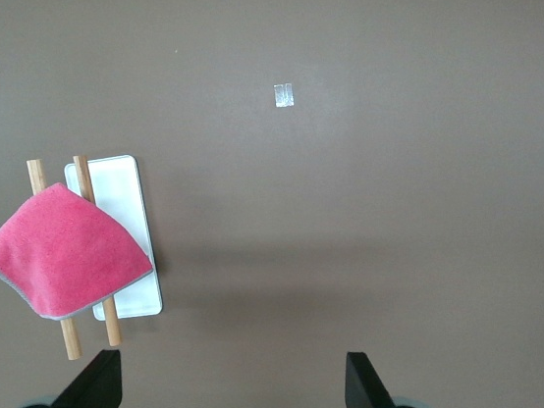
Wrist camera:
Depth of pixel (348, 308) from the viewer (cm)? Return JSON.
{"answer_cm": 56.0}
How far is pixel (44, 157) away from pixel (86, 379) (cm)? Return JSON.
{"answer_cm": 52.5}
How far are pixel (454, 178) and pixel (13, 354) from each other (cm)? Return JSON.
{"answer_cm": 72.3}
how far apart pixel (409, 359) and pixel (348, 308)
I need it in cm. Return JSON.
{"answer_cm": 12.2}
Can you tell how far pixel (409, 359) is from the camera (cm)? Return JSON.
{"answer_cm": 56.5}
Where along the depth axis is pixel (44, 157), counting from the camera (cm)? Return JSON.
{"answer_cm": 55.0}
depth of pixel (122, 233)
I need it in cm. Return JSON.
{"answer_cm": 46.4}
